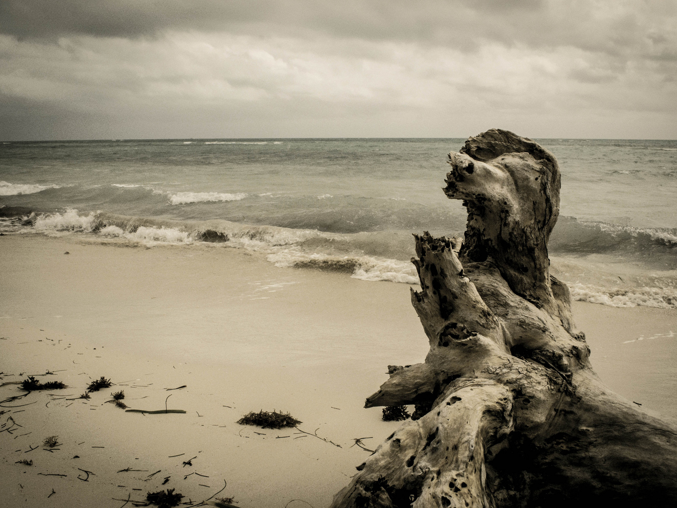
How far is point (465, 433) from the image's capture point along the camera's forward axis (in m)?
1.99

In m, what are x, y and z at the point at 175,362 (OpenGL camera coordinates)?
(-1.91, -1.27, -5.03)

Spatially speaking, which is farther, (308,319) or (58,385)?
(308,319)

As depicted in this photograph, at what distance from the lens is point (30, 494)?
268 cm

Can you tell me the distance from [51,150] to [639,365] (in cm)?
7062

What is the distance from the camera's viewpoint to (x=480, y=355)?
2516mm

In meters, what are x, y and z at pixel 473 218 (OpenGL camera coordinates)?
(1.08, 0.29, -3.38)

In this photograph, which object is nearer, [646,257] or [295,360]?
[295,360]

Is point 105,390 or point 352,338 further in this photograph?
point 352,338

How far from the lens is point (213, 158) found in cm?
4095

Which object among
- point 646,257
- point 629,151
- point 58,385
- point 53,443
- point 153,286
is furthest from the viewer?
point 629,151

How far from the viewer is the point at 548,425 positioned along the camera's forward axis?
2.55m

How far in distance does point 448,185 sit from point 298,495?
7.95ft

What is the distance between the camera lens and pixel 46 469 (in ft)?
9.61

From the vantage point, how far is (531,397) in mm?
2435

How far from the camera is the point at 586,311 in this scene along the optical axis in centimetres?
696

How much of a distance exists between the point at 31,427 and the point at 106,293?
4909 mm

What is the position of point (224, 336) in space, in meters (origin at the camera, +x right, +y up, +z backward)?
(-1.59, -1.15, -5.97)

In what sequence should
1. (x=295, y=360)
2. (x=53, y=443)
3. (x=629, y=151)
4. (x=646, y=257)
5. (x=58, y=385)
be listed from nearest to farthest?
(x=53, y=443)
(x=58, y=385)
(x=295, y=360)
(x=646, y=257)
(x=629, y=151)

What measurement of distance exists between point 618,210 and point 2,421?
17.2 m

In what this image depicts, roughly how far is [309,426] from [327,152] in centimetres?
4804

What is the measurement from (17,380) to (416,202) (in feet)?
46.0

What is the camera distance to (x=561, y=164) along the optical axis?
29435mm
